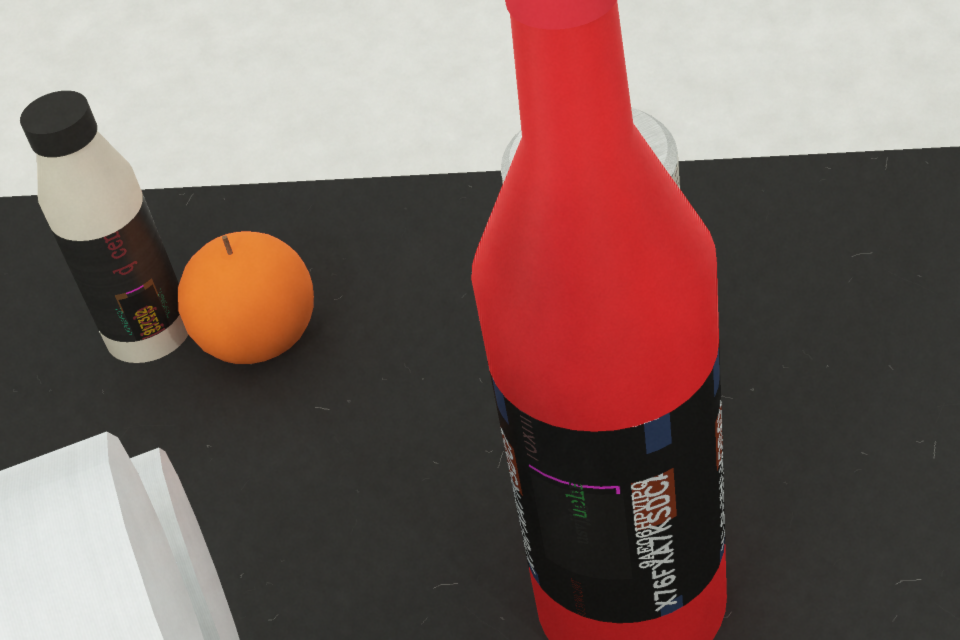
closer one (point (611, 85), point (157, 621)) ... point (157, 621)
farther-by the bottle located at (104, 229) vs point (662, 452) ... 18.9cm
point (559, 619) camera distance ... 55.2cm
